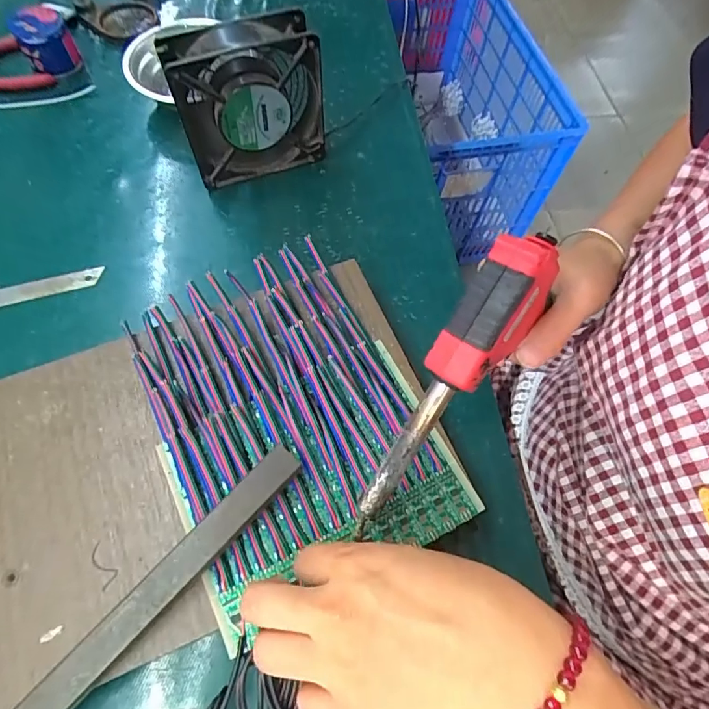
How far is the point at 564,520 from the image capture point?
0.34 meters

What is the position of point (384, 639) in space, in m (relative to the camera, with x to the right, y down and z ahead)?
(0.012, 0.115, 0.191)

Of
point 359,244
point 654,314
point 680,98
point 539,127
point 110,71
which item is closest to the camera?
point 654,314

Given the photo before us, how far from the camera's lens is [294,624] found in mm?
209

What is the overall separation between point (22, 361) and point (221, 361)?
169mm

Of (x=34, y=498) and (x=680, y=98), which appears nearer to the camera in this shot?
(x=34, y=498)

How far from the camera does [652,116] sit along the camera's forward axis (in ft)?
5.54

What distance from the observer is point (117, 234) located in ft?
1.35

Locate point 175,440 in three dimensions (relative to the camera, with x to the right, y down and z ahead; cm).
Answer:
(-11.2, 5.4, 29.3)

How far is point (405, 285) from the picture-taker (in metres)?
0.40

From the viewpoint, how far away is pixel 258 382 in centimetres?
31.0

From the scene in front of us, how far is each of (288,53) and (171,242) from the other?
0.18 meters

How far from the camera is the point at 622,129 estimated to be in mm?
1620

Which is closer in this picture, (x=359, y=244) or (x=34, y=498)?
(x=34, y=498)

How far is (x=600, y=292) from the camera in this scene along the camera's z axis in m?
0.27

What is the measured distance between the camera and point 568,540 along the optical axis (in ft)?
1.12

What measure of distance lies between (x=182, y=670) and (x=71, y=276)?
305 millimetres

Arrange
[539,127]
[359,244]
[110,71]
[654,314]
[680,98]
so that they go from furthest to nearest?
[680,98], [539,127], [110,71], [359,244], [654,314]

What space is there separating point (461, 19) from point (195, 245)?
4.253 ft

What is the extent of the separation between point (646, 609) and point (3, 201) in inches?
23.69

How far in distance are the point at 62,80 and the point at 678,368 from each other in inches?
23.73

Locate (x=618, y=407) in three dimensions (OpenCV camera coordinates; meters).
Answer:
(0.147, 0.029, 0.264)

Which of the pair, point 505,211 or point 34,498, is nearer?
point 34,498
